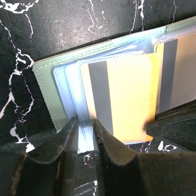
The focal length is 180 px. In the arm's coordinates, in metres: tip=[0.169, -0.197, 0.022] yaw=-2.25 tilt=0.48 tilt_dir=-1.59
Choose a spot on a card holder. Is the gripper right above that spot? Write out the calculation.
Card holder: pixel (44, 81)
Going straight down, the gripper lands at: (84, 120)
Offset right in the image ~ -0.028 m
Offset up in the image ~ 0.039 m
Image right, in the arm's axes = (cos(yaw), sin(yaw)) = (cos(-2.25), sin(-2.25)) = (-0.628, -0.778)
Image up, in the arm's axes = (-sin(yaw), cos(yaw)) = (0.778, -0.628)
Move = offset right * image right + offset up * image up = -0.028 * (-0.628, -0.778) + 0.039 * (0.778, -0.628) = (0.048, -0.003) m
Target = tip + move = (0.169, -0.197) + (0.048, -0.003) = (0.217, -0.200) m
Distance to move = sqrt(0.048**2 + (-0.003)**2) = 0.048 m
Lined up (within 0.02 m)? 0.048 >= 0.02, so no
